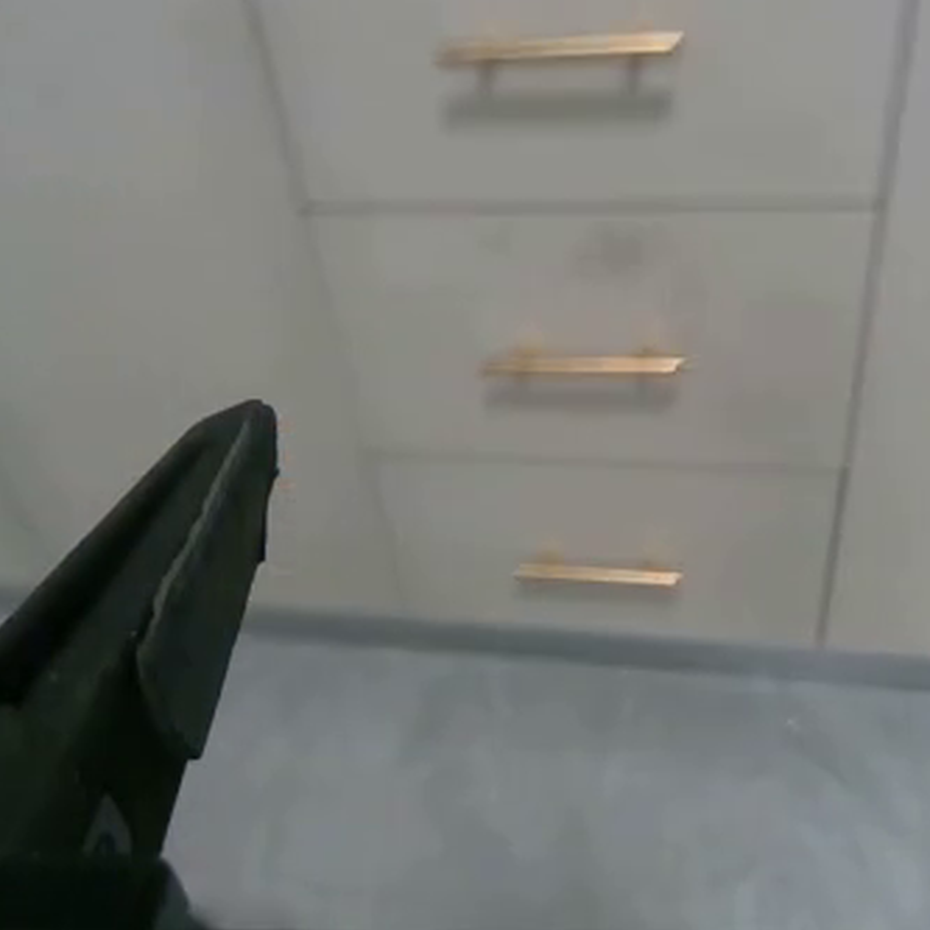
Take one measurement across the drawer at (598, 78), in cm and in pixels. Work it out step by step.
True span ~ 41.3 cm
Endpoints: (277, 78), (886, 78)
Apparent span = 886 - 277 = 609 px
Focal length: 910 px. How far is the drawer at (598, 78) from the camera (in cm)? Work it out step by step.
Distance = focal length * true span / apparent span = 910 * 41.3 / 609 = 61.7 cm
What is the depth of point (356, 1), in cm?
59.3
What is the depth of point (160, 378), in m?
0.844
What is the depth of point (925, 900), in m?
0.816
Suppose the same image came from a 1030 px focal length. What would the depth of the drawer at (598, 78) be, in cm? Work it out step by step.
Distance = focal length * true span / apparent span = 1030 * 41.3 / 609 = 69.9 cm
